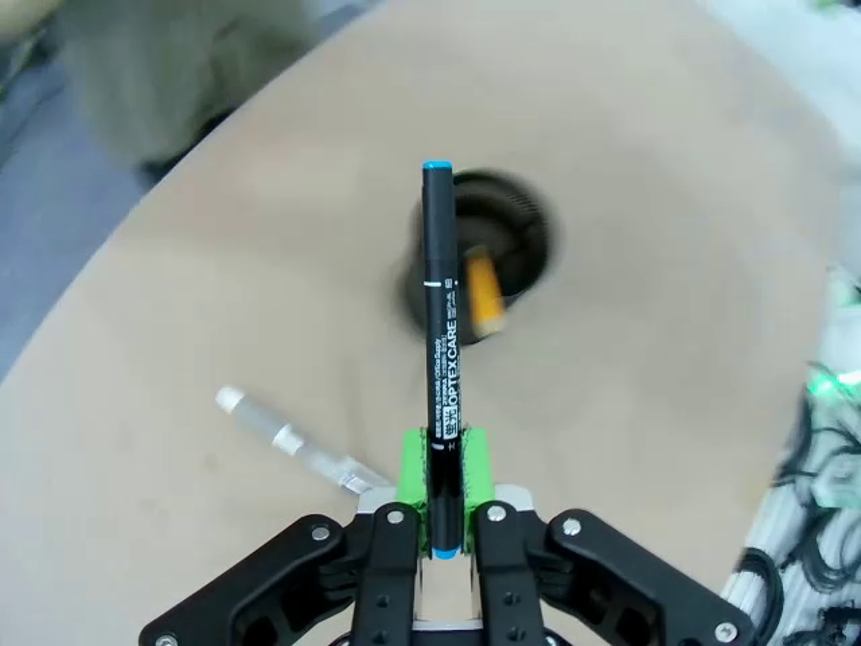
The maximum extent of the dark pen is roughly 4.6 inches.
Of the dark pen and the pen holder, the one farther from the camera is the pen holder.
